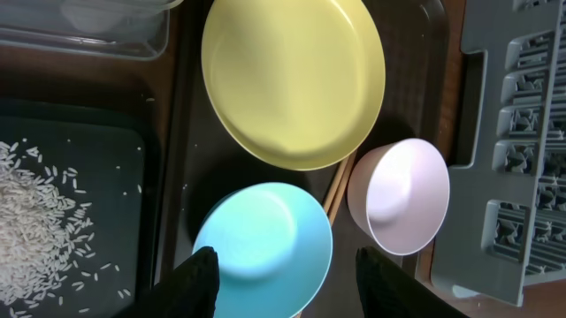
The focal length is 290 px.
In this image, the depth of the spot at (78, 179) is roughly 20.5 centimeters.
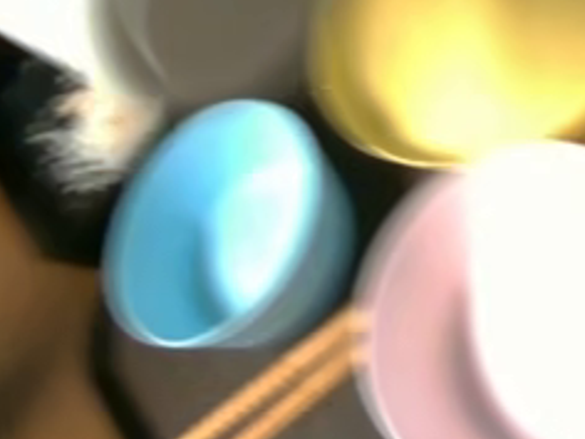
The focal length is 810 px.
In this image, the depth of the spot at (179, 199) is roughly 41.9 centimeters.
